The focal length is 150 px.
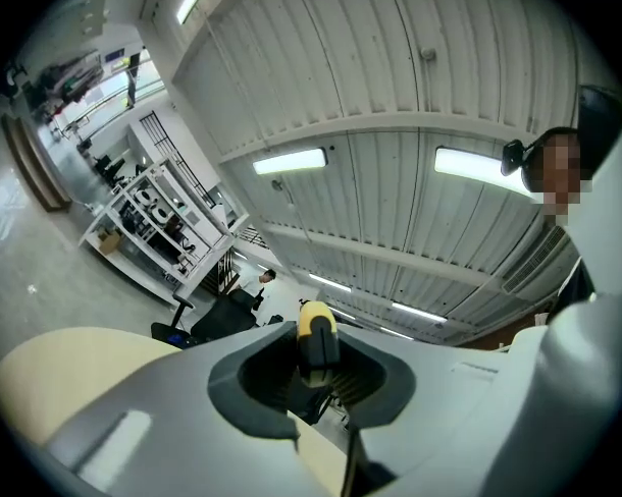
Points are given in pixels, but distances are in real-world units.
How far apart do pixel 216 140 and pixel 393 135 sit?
303.2 centimetres

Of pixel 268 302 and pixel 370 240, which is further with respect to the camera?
pixel 268 302

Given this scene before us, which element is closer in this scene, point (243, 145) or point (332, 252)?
point (243, 145)

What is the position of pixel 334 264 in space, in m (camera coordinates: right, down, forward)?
(0.599, 0.396, 3.812)

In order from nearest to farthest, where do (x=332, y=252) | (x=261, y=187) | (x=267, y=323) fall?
1. (x=261, y=187)
2. (x=332, y=252)
3. (x=267, y=323)

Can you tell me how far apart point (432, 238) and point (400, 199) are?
0.756 m

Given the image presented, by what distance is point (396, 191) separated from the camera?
162.6cm

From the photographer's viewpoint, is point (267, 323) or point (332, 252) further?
point (267, 323)

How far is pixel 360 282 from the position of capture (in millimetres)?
3883

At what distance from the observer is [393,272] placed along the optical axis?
280.4 cm

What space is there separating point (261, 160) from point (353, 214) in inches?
59.90

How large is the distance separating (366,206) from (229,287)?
565.6 centimetres

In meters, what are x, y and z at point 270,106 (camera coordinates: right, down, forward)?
(-0.490, -1.764, 1.463)

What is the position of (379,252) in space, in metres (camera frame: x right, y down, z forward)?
(1.140, 0.060, 2.434)

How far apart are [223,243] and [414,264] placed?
363.8cm

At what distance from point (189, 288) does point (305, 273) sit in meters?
3.403

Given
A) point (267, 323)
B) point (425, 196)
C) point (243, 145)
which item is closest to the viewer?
point (425, 196)

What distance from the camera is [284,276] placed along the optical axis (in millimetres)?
6503

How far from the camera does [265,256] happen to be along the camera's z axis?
19.852 ft

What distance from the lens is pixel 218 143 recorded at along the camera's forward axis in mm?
2380

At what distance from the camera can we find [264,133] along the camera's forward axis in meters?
1.842

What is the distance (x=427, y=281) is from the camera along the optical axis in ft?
7.960

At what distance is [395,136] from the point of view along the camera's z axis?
1178 mm
